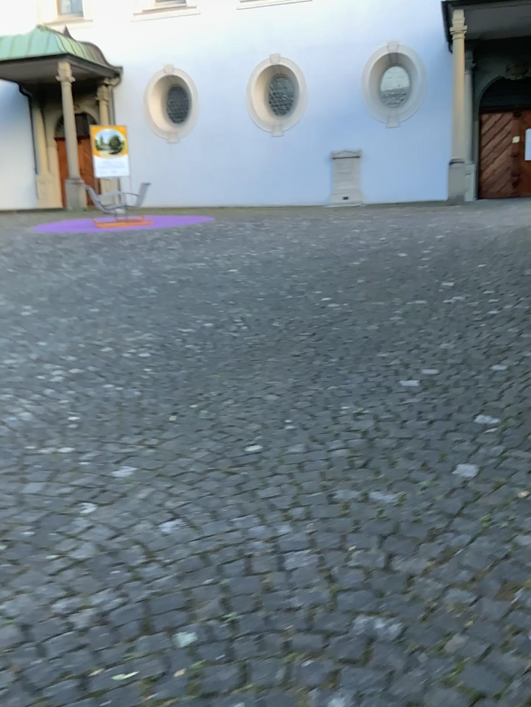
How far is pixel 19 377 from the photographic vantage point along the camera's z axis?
4637mm

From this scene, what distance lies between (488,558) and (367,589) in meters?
0.41

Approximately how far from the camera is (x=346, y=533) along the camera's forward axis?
2.49 meters

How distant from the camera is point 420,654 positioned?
187 centimetres

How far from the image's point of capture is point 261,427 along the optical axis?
140 inches

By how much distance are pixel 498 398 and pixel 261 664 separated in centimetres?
224

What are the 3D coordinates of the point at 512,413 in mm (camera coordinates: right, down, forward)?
(1124, 272, 3485)

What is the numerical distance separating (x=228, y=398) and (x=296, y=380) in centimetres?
45

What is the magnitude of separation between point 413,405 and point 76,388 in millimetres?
1914

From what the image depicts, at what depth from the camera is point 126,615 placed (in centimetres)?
208

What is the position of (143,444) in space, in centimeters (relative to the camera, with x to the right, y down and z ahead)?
(-55, 41, 339)

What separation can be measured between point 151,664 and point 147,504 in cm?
95

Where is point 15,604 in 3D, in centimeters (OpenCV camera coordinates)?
(-72, 72, 216)

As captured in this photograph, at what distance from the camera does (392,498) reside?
2741mm

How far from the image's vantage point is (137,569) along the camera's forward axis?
2.33m

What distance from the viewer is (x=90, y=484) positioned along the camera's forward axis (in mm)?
2980

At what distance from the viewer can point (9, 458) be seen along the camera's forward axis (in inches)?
128
